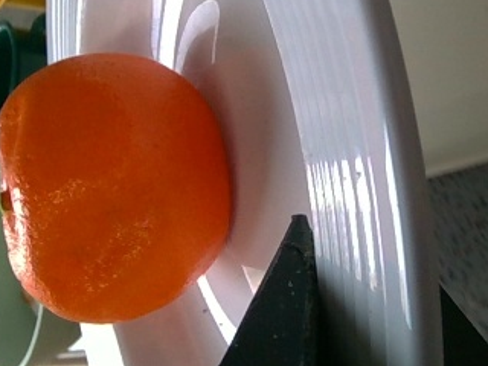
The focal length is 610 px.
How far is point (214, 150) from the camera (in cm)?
15.8
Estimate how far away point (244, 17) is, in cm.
15.5
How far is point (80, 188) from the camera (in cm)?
14.1
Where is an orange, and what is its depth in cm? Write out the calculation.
Position in the image: (109, 144)
Endpoints: (101, 53), (128, 317)
Apparent size = √((128 − 101)² + (317 − 53)²) = 265 px
Real size ≈ 6.8 cm
Depth = focal length × real size / apparent size = 610 × 6.8 / 265 = 15.7 cm
